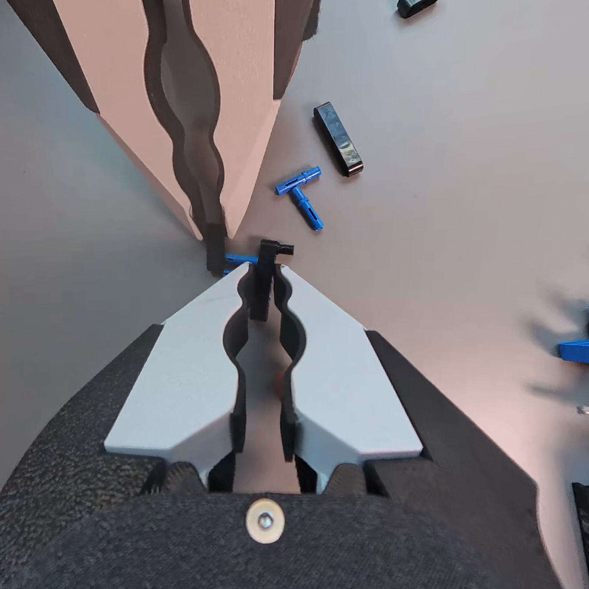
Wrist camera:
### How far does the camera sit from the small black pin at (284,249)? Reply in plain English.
Approximately 15.5 cm.

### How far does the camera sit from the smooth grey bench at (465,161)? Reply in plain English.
Approximately 17.4 cm.

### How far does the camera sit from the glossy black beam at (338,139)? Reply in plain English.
Approximately 16.1 cm.

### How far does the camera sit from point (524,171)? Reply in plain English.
Approximately 17.6 cm.

